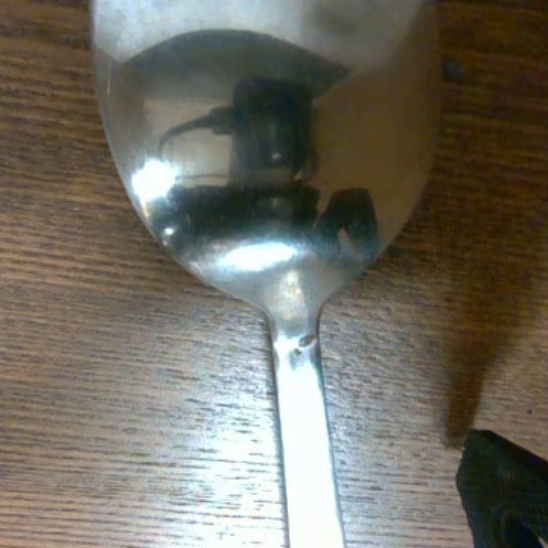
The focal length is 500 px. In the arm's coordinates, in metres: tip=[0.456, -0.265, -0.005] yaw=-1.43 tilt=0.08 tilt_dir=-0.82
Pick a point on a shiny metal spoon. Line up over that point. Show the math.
Shiny metal spoon: pixel (270, 96)
Spot straight below the gripper: (217, 438)
Offset right in the image ≈ 0.006 m
Offset up in the image ≈ 0.065 m
Image right, in the arm's axes = (cos(yaw), sin(yaw)) = (cos(-1.43), sin(-1.43)) = (0.140, -0.990)
Image up, in the arm's axes = (-sin(yaw), cos(yaw)) = (0.990, 0.140)
Move = offset right × image right + offset up × image up = 0.006 × (0.140, -0.990) + 0.065 × (0.990, 0.140) = (0.065, 0.003) m
Target = tip + move = (0.456, -0.265) + (0.065, 0.003) = (0.521, -0.262) m
Length of the move = √(0.065² + 0.003²) = 0.065 m
Lined up to begin with (within 0.02 m)? 0.065 ≥ 0.02, so no
